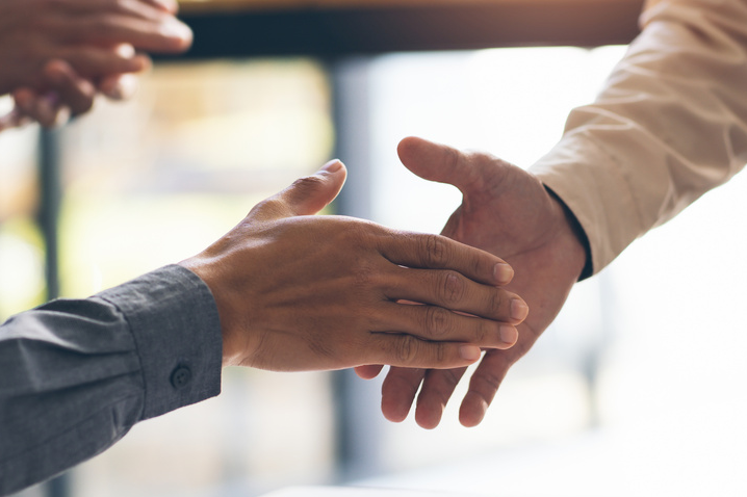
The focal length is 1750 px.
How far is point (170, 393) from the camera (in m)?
1.043
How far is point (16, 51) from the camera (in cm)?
155.2
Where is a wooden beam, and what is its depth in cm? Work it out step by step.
Pixel: (414, 21)
Edge pixels: (192, 28), (639, 9)
Size in pixels = √((639 − 192)² + (28 − 9)²) = 447 px
Actual size ≈ 43.0 cm
Distance = focal length × actual size / size in pixels = 1750 × 43.0 / 447 = 168.3 cm
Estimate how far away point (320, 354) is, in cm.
111.8
